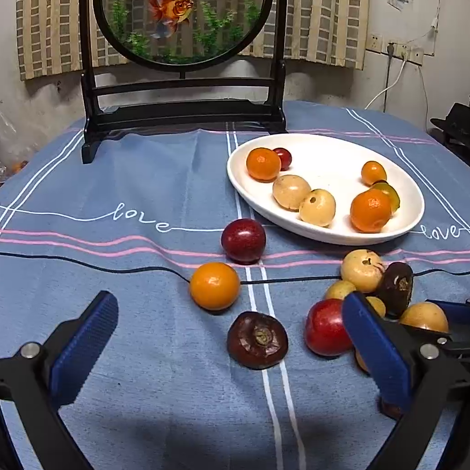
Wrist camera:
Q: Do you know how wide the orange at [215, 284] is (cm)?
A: 3.7 cm
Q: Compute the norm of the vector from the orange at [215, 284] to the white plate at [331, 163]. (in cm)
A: I get 29.2 cm.
